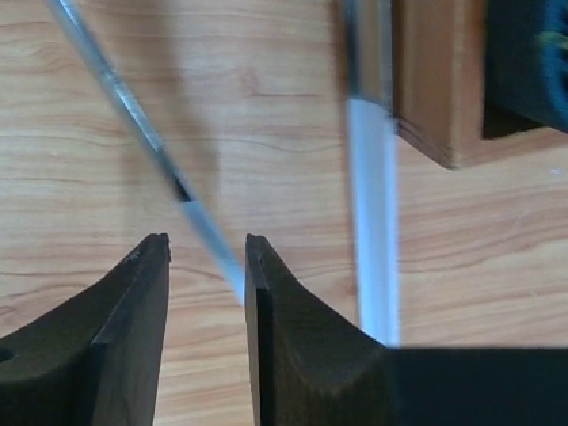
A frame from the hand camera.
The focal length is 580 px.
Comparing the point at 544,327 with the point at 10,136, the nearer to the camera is the point at 10,136.
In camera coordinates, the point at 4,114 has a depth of 14.5 centimetres.
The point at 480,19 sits 11.9 centimetres from the camera.
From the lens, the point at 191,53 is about 15.4 centimetres away.
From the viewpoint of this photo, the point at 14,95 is 14.3 centimetres away.
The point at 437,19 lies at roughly 12.5 centimetres from the camera.
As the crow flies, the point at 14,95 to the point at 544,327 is 21.9 centimetres.
